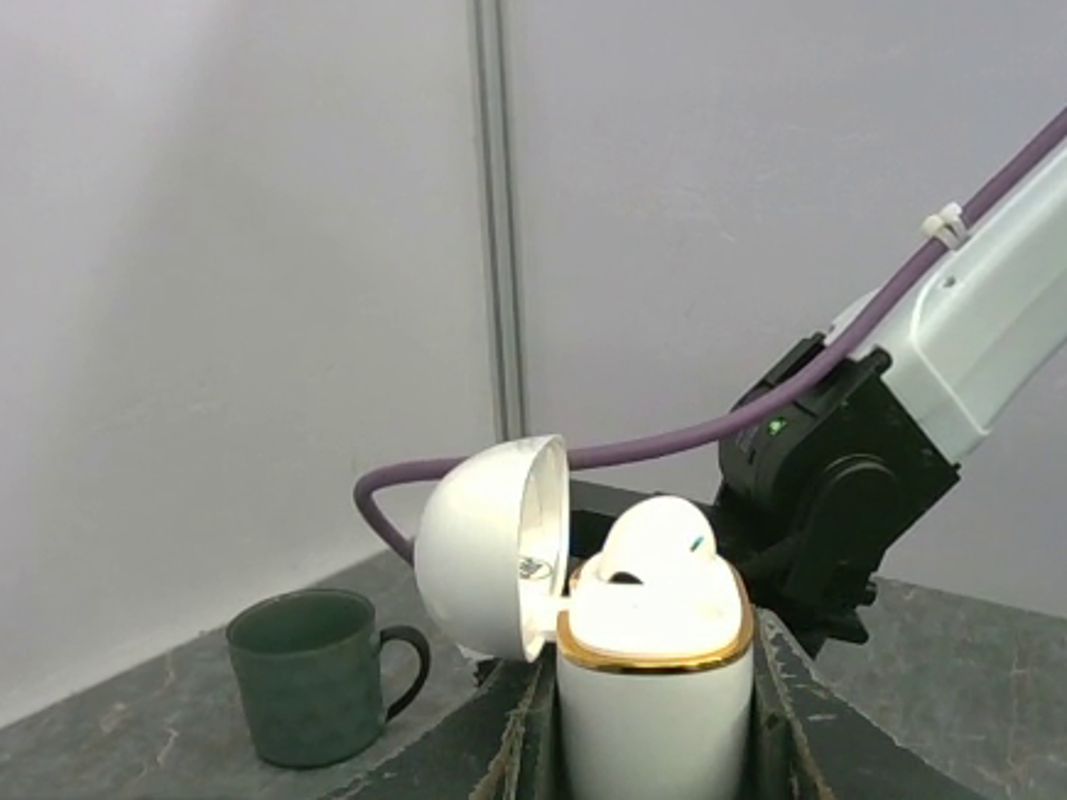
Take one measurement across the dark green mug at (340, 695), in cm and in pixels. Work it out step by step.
Real span ≈ 11.3 cm
Edge pixels: (314, 589), (355, 754)
Apparent span = √((355 - 314)² + (754 - 589)²) = 170 px
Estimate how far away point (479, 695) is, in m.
0.112
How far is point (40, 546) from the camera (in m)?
0.687
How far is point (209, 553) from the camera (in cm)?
80.8
